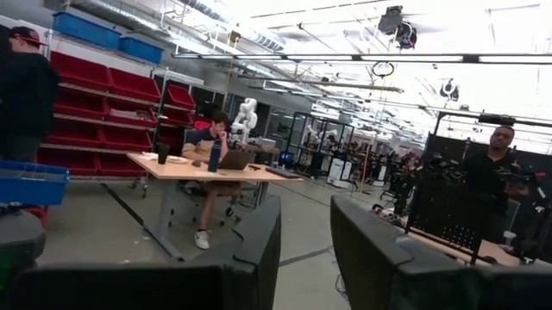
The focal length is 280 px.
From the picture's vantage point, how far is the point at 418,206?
2066 millimetres

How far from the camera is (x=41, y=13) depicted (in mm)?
3976

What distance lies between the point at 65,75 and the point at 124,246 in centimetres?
187.8

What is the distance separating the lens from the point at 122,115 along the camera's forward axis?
129.00 inches

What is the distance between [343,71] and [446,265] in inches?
226.62

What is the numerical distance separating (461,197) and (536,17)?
103.96 inches

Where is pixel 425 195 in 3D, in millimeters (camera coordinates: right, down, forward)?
(1088, 287, 2036)

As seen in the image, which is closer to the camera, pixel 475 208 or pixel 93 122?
pixel 475 208

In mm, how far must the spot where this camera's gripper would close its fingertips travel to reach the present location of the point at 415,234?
2251

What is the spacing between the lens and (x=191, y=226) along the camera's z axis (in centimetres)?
307.8

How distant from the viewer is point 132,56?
3.176m

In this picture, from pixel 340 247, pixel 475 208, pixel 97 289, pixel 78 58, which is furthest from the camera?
pixel 78 58

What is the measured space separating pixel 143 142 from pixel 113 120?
448 millimetres

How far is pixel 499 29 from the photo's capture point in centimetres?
334.5

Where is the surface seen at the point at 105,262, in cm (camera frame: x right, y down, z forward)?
(-131.3, 80.8, 211.9)

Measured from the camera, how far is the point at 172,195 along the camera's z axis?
258.5 cm

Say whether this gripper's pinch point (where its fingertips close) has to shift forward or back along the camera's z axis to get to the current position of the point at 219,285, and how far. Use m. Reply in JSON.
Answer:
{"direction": "back", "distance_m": 0.074}

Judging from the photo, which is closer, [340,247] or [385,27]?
[340,247]

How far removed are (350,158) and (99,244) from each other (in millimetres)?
4712

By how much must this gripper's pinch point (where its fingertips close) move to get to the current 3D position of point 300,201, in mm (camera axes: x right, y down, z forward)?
(415, 787, 4979)

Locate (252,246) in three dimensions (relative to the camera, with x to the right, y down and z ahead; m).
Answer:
(-0.006, 0.021, 0.065)

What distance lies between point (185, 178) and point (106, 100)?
172.7 centimetres

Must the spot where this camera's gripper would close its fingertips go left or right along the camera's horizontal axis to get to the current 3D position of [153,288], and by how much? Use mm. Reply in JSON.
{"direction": "left", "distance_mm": 26}

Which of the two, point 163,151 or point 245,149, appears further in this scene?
point 245,149

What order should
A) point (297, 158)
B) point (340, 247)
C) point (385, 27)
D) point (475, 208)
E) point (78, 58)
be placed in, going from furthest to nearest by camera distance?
1. point (297, 158)
2. point (385, 27)
3. point (78, 58)
4. point (475, 208)
5. point (340, 247)

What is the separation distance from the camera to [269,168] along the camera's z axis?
11.692 ft

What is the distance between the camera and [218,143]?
110.18 inches
